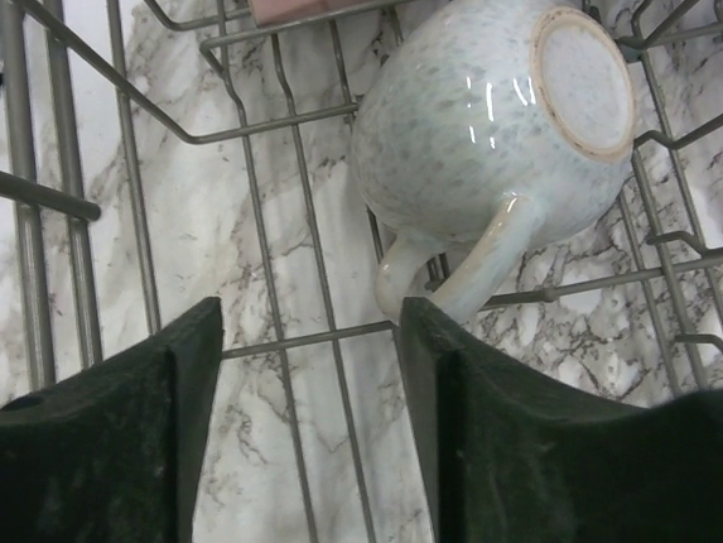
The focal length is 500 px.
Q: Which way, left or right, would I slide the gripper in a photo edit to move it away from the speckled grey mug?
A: Left.
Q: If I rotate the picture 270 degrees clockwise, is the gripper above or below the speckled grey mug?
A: Below.
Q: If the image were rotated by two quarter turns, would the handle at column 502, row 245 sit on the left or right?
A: Left.
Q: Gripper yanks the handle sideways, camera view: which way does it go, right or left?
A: Left.
